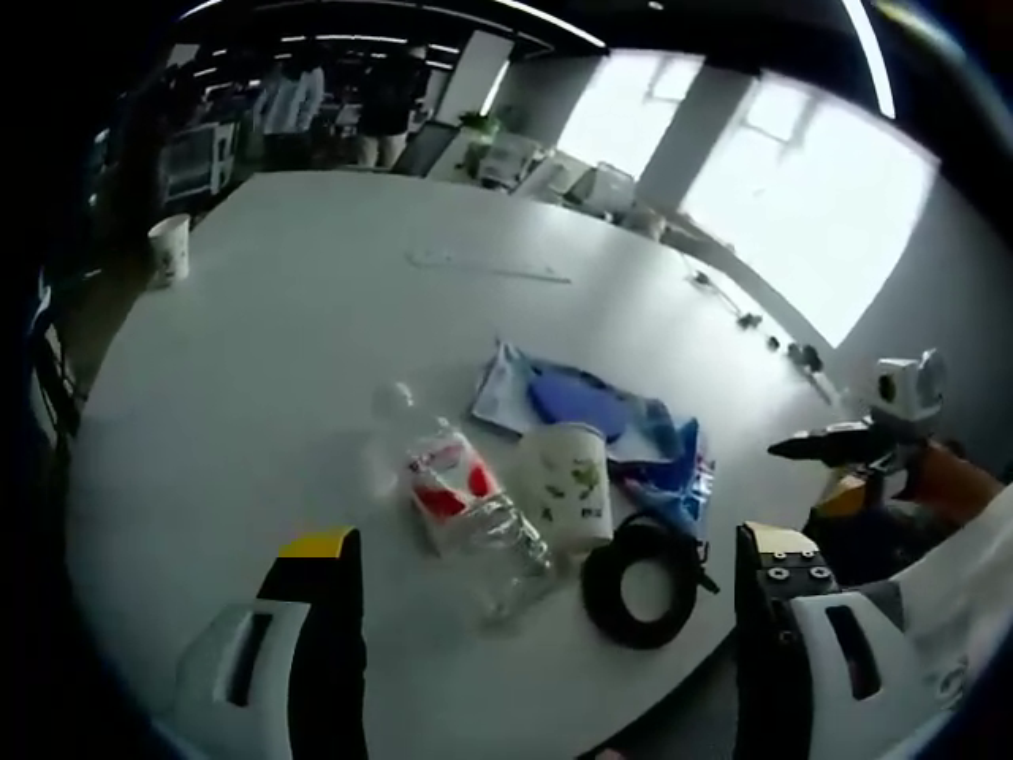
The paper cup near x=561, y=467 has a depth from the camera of 9 in.
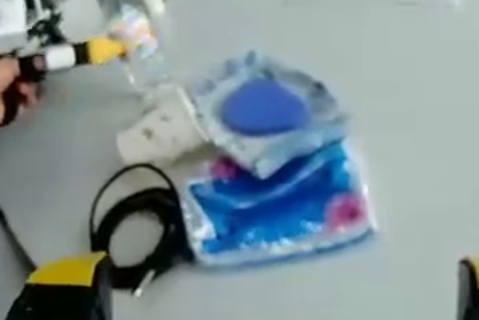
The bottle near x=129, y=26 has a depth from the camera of 16 in.
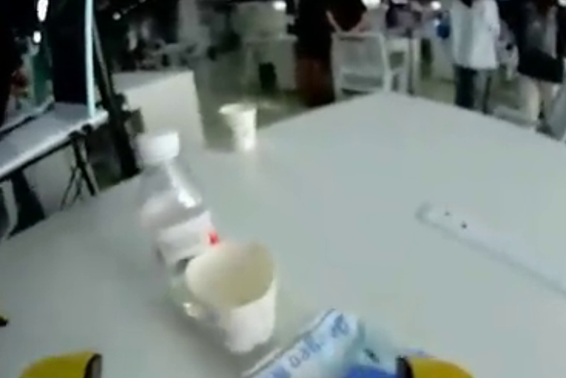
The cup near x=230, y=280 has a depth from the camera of 10 in.
